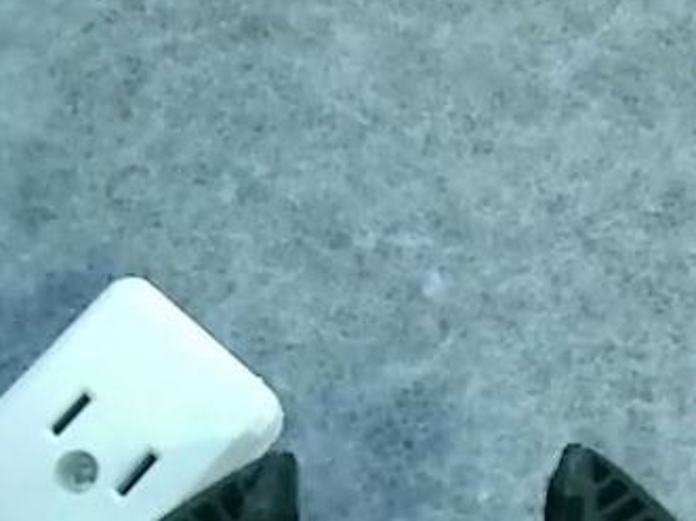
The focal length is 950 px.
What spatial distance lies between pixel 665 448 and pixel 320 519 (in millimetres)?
55

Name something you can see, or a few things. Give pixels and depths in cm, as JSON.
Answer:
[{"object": "white single-outlet socket", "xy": [87, 467], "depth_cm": 12.7}]

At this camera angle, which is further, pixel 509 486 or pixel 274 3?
pixel 274 3

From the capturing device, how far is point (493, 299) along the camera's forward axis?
0.153 m

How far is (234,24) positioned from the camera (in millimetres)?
165

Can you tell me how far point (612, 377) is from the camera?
0.150m

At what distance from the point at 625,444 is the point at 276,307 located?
0.059 m

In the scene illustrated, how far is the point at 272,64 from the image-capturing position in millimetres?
163

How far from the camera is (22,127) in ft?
0.511

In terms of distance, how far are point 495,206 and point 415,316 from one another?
2.4 centimetres

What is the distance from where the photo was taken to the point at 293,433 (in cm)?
14.4

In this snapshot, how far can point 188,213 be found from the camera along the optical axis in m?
0.153

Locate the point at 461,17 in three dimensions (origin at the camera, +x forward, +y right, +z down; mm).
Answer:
(169, 20, -43)

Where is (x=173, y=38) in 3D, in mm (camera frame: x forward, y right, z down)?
(163, -30, -38)

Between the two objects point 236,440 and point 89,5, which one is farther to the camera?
point 89,5

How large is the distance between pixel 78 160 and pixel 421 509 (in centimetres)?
7.8

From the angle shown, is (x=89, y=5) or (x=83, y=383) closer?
(x=83, y=383)

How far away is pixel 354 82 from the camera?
163 millimetres
